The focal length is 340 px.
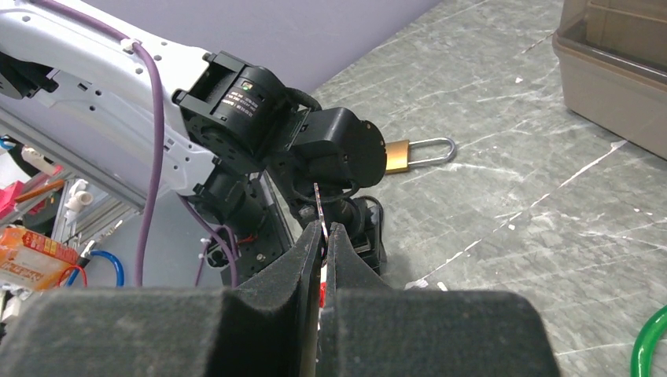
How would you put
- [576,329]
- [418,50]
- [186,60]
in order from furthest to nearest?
1. [418,50]
2. [576,329]
3. [186,60]

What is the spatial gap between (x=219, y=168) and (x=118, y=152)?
0.356m

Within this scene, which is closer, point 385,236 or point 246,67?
point 246,67

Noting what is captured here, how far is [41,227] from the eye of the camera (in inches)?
47.64

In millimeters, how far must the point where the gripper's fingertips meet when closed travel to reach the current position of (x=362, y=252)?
198

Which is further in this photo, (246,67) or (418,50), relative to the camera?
(418,50)

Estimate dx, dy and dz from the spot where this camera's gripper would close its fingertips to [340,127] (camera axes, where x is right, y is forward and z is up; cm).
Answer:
(0.7, 10.9, 6.3)

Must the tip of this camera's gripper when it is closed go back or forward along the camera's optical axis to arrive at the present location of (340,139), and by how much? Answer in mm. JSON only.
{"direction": "forward", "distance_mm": 106}

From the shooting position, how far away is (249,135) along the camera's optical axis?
0.875ft

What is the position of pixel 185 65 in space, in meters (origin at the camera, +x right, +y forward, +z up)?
(-0.125, 0.274, 0.098)

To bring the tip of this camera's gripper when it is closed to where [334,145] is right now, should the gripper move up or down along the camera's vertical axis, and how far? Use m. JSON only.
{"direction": "up", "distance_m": 0.050}

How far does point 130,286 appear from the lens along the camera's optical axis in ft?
2.095

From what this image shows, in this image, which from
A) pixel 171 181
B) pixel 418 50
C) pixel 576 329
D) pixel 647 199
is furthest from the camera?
pixel 418 50

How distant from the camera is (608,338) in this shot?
0.311 m

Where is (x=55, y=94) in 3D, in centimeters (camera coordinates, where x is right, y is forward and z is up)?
(-29.1, 34.6, 9.5)

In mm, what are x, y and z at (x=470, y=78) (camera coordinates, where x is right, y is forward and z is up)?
(223, 578, 185)

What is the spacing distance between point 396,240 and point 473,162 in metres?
0.157

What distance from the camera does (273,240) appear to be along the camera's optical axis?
545 millimetres

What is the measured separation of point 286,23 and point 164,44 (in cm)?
45.9

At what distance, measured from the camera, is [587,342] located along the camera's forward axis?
315mm

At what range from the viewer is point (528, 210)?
0.409 m

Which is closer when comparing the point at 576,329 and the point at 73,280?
the point at 576,329

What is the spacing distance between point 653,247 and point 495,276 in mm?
149

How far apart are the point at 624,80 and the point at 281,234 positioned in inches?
18.55

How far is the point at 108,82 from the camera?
28.4 centimetres

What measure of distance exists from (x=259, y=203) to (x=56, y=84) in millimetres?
315

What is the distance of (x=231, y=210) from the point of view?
501 millimetres
